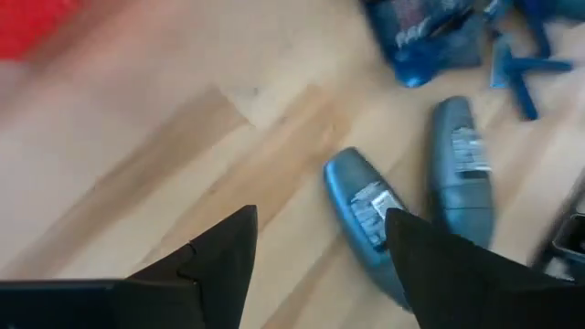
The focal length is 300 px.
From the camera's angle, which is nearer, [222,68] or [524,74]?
[222,68]

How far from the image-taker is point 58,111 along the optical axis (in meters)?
0.155

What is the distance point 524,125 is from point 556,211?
10.1 centimetres

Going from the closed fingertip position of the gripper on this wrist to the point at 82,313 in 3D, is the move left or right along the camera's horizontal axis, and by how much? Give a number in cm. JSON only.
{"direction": "left", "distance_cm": 3.5}

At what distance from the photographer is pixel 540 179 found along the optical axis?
27.6 cm

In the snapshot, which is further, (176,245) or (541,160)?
(541,160)

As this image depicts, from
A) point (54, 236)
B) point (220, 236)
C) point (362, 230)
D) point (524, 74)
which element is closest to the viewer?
point (220, 236)

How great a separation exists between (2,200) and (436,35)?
290 mm

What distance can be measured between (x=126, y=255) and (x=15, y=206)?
59 mm

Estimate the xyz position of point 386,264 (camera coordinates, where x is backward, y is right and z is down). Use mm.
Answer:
(-200, 62, 66)

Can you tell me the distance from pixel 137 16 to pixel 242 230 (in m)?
0.151

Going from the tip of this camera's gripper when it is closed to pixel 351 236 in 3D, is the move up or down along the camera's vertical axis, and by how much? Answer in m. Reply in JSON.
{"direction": "down", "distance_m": 0.029}

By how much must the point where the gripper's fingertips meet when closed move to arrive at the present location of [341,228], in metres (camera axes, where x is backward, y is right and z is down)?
(-0.119, 0.026, 0.029)

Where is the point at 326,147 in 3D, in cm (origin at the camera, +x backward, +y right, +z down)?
(-21.8, 2.3, -1.4)

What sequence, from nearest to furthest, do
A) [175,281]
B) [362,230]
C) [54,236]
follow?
[175,281] < [54,236] < [362,230]

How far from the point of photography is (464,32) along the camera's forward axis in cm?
23.1

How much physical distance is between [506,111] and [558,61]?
7.2 centimetres

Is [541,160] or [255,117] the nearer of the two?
[255,117]

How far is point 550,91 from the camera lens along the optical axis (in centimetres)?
27.2

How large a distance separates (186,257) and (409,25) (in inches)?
8.56

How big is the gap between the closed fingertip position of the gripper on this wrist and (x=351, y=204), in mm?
95

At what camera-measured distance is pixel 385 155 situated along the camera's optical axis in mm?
239

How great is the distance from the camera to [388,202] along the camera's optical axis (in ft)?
0.675

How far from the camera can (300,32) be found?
0.203 meters

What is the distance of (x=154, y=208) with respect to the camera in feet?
0.580

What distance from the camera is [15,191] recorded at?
15.1cm

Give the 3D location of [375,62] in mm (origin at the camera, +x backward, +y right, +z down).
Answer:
(-228, 62, -81)
